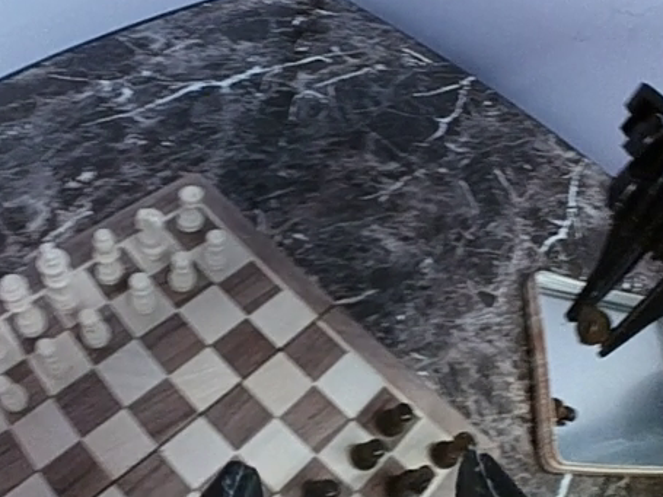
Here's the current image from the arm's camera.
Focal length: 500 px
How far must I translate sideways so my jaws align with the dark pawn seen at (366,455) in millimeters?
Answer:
right: 6 millimetres
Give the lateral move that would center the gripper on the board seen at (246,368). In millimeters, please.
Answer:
left: 61 millimetres
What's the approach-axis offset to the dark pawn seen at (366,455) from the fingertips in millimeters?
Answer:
approx. 107 millimetres
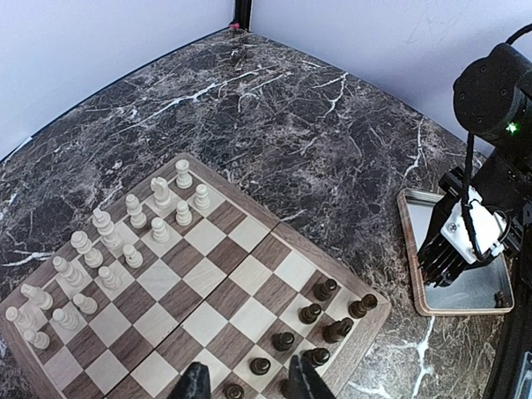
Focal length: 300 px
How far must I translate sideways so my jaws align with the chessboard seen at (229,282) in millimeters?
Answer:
left: 15 millimetres
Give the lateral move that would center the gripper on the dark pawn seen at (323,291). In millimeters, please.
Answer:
right: 66 millimetres
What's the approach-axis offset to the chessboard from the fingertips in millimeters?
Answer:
approx. 155 millimetres
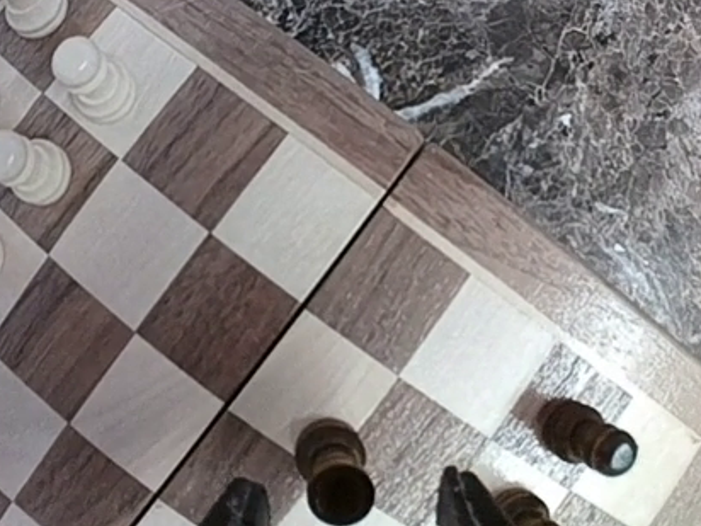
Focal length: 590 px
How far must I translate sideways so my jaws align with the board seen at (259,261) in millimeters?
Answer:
left: 22 millimetres
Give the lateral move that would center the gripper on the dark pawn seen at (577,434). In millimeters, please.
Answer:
right: 54 millimetres
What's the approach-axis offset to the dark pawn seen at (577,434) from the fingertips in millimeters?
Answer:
approx. 28 millimetres
